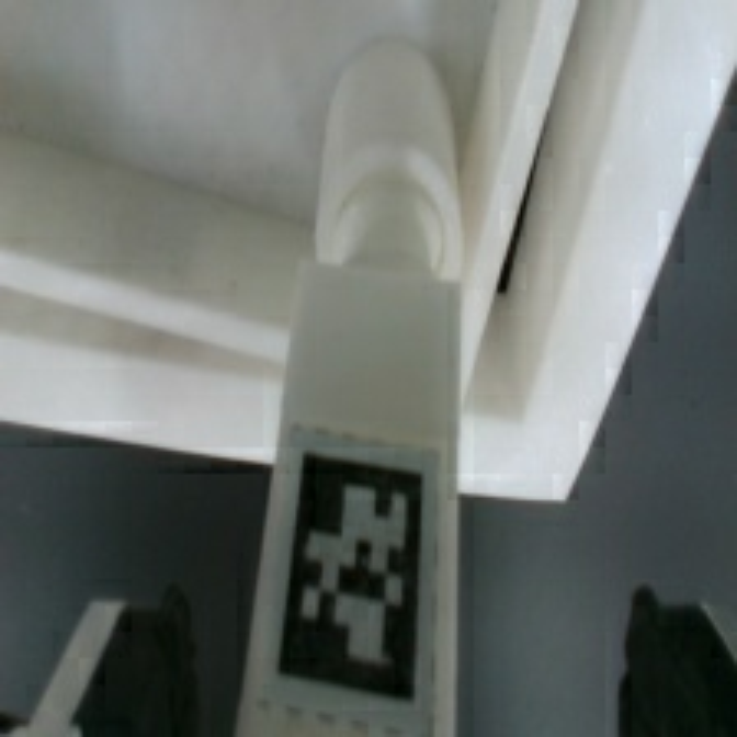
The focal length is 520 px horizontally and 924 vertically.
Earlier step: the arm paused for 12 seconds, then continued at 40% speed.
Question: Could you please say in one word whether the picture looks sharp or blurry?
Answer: Blurry

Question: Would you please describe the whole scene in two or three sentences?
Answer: A white structure with raised edges fills the upper part of the view, and a pale bar with a black-and-white patterned tag extends from it towards the camera. Dark gripper fingers are partly visible at the lower left and lower right. The background is a plain dark grey.

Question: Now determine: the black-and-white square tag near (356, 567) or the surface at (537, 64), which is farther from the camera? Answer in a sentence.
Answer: That's the surface at (537, 64).

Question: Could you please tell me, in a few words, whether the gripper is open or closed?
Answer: It is open.

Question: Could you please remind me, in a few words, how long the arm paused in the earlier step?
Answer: 12 seconds

